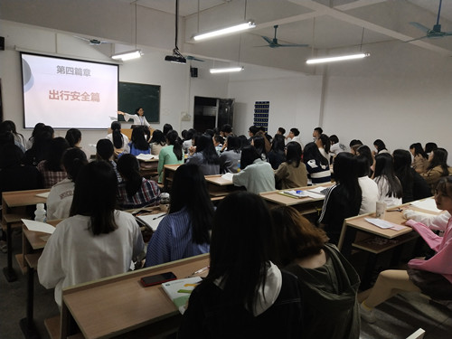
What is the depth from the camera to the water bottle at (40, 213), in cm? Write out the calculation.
Edge pixels: (40, 203), (40, 221)
True size across the line of sight ≈ 11.8 cm
Apparent size = 221 - 203 = 18 px
Focal length ≈ 390 px
Depth = focal length * true size / apparent size = 390 * 11.8 / 18 = 255.7 cm
